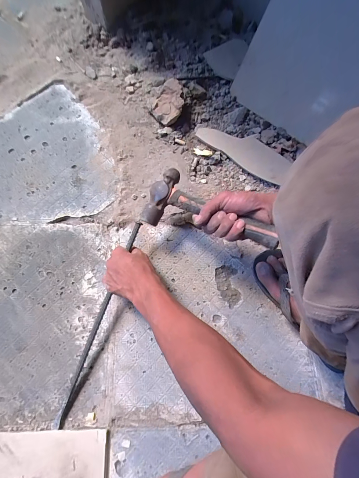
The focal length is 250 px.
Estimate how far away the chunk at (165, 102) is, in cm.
63.3
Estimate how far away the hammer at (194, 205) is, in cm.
44.7
